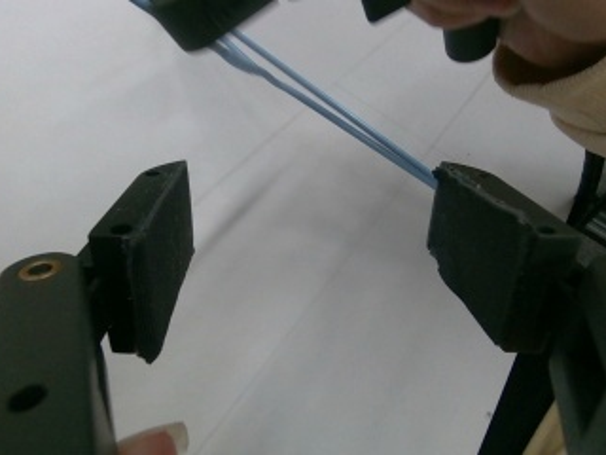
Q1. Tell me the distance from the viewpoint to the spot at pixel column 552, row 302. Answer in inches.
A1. 3.3 inches

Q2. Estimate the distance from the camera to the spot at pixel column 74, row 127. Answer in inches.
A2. 10.1 inches

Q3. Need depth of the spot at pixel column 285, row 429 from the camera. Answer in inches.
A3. 7.6 inches

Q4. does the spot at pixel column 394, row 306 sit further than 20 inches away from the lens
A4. nope

